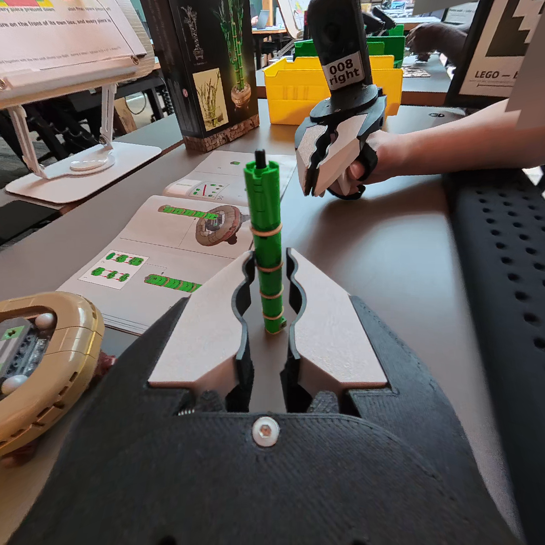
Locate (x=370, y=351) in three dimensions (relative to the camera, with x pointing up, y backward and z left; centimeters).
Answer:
(-2.5, -7.2, -3.1)

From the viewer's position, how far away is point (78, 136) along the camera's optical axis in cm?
142.1

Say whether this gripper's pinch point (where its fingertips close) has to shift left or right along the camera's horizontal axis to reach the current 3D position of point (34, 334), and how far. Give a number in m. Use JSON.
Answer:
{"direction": "left", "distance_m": 0.151}

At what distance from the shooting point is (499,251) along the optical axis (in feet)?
0.71

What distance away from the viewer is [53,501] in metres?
0.04

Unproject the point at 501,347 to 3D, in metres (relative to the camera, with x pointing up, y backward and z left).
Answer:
(-0.053, -0.161, -0.161)

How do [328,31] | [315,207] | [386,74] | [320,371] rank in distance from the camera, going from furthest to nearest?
[386,74], [315,207], [328,31], [320,371]

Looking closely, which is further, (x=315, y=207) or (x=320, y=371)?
(x=315, y=207)

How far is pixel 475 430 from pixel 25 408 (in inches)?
9.93

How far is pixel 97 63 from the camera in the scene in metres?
0.31

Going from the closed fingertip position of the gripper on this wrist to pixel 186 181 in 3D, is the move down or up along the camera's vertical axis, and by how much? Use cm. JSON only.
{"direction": "up", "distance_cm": 13.1}

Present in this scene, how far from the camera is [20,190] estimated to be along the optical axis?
0.37m

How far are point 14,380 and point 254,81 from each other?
2.007ft

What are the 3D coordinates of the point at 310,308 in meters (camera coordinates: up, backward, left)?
(-0.014, -0.089, -0.015)

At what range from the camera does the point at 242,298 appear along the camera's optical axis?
0.333 feet

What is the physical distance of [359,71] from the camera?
24.3 cm

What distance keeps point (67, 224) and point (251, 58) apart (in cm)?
46.9

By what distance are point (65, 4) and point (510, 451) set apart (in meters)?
0.63

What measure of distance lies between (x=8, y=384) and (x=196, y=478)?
0.479ft

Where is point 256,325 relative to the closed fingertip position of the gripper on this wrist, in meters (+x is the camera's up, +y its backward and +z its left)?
(-0.060, -0.045, 0.013)

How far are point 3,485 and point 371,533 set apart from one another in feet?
0.70

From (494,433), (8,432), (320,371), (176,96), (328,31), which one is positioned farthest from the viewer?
(176,96)

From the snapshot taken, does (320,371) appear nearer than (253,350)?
Yes

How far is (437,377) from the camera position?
163 millimetres

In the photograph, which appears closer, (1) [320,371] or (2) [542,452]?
(1) [320,371]

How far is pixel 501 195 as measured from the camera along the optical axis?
0.28 m

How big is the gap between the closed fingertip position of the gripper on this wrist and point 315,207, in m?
0.19
